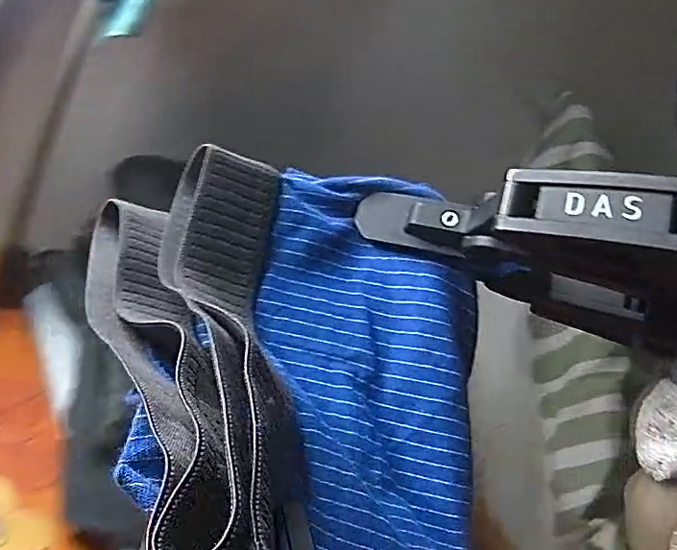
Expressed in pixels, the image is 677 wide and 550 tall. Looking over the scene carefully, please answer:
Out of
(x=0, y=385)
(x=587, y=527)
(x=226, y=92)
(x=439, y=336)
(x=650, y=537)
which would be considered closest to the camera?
(x=650, y=537)

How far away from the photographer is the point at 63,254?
1.293 feet

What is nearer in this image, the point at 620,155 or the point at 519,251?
the point at 519,251

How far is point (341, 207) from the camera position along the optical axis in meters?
0.212

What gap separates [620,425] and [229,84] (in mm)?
512

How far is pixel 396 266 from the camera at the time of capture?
0.201m

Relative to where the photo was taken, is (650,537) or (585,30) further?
(585,30)

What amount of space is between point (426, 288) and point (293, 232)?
4.8 centimetres

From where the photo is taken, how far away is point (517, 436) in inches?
24.17

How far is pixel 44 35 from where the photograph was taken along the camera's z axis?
36.8cm

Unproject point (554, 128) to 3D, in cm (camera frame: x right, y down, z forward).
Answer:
(26.9, -18.5, 68.2)

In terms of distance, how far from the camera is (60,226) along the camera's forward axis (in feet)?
1.543

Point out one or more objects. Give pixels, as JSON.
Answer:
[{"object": "blue pants", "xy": [374, 393]}]

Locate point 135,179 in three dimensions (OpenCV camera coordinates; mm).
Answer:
(-134, -67, 381)

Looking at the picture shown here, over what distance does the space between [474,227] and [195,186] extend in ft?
0.285

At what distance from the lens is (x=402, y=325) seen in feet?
0.614

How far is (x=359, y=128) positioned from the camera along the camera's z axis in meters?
0.582

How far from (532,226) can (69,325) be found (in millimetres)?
326
